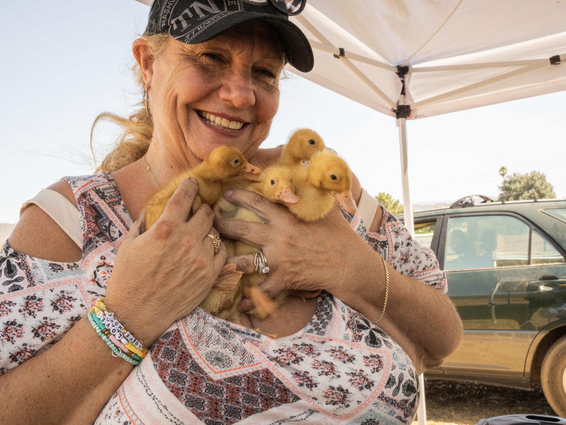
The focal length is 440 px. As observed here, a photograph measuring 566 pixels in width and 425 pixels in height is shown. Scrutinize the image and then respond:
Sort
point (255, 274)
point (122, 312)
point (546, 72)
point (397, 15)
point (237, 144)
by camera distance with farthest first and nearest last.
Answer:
point (546, 72) → point (397, 15) → point (237, 144) → point (255, 274) → point (122, 312)

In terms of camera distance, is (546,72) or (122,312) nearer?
(122,312)

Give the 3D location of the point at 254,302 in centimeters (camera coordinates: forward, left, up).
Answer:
(164, 11, -34)

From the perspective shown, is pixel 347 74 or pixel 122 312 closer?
pixel 122 312

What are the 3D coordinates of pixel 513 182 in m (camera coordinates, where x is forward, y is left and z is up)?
(59.92, -31.26, 4.06)

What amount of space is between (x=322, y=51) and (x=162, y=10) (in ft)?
8.59

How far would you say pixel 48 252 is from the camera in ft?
5.31

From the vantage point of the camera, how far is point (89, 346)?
56.1 inches

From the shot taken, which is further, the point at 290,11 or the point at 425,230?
the point at 425,230

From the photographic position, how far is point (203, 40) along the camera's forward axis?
1598 millimetres

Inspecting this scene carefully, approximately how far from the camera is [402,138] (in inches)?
200

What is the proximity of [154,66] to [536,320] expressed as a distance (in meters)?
5.76

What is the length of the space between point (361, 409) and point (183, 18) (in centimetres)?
163

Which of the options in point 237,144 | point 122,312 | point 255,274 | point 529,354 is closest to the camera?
point 122,312

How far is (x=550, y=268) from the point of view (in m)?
5.76

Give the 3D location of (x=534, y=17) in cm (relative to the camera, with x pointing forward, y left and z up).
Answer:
(359, -204, 158)

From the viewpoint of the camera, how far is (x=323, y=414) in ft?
4.94

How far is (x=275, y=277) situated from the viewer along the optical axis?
169 cm

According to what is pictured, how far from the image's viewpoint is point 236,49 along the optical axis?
1.82m

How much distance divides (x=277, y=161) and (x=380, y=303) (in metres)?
0.94

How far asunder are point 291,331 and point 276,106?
41.0 inches

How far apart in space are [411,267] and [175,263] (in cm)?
124

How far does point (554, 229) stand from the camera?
19.2ft
